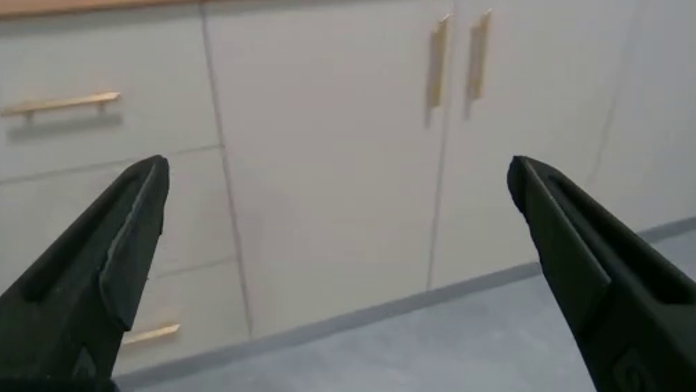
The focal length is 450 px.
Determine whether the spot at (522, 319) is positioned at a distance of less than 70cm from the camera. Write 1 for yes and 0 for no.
0
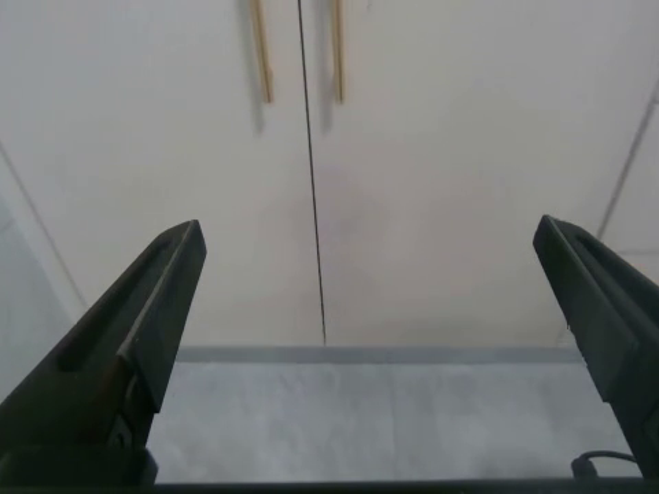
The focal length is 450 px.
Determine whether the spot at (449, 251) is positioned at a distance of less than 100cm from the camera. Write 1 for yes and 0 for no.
1
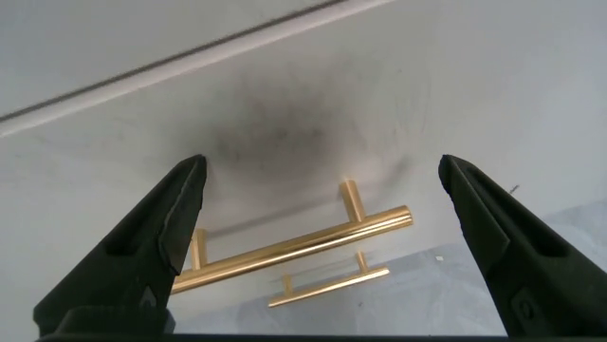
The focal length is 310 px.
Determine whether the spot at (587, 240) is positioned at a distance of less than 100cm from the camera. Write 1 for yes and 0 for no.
1
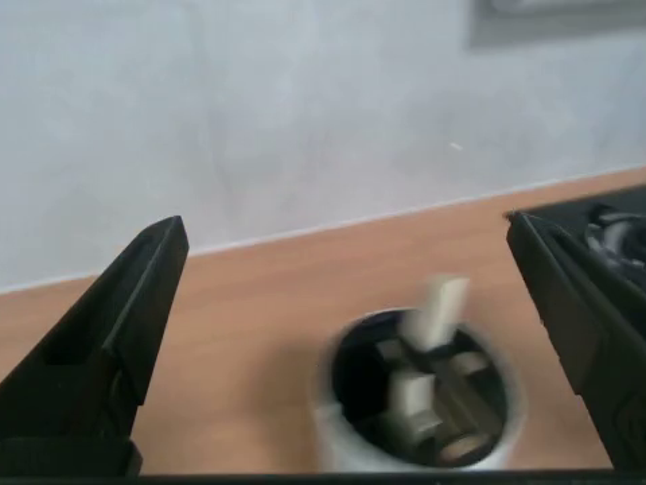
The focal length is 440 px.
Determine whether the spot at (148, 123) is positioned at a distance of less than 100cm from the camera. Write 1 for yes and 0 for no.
1
